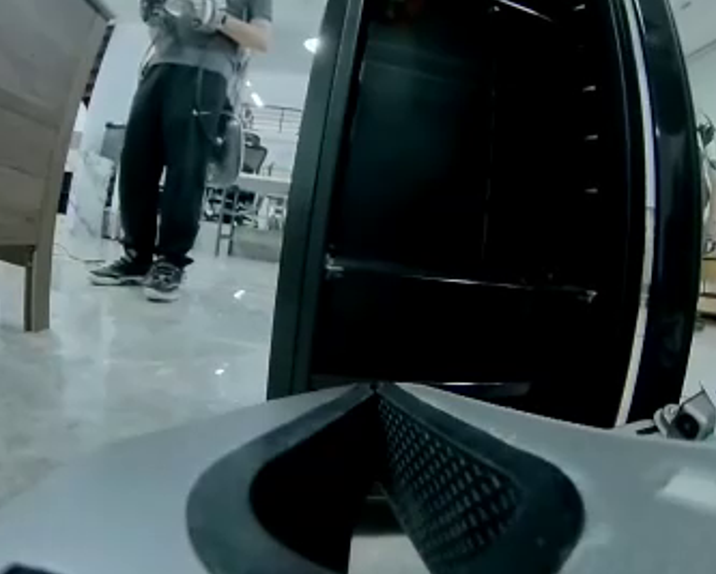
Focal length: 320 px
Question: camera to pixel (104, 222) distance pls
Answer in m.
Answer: 2.97 meters

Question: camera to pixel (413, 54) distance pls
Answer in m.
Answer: 0.48 meters

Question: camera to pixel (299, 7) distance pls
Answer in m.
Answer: 2.79 meters

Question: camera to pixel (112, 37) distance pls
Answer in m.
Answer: 2.84 meters

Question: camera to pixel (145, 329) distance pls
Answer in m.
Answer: 0.81 meters

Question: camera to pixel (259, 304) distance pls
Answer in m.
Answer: 1.38 meters

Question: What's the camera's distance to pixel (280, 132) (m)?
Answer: 3.59 meters

